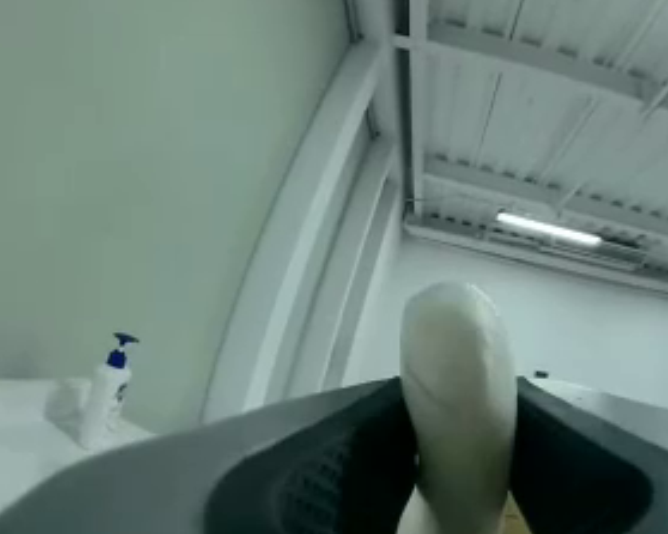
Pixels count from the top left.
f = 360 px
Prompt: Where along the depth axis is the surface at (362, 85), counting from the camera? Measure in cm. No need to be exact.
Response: The surface at (362, 85) sits about 179 cm away.

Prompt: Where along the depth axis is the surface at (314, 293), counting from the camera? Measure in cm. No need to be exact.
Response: The surface at (314, 293) sits about 271 cm away.

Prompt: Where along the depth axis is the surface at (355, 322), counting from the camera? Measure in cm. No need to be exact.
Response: The surface at (355, 322) sits about 357 cm away.

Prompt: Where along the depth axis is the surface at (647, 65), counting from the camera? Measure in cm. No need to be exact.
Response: The surface at (647, 65) sits about 140 cm away.

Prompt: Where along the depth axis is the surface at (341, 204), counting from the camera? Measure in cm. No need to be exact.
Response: The surface at (341, 204) sits about 276 cm away.

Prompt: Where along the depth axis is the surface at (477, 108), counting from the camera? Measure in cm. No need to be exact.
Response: The surface at (477, 108) sits about 253 cm away.

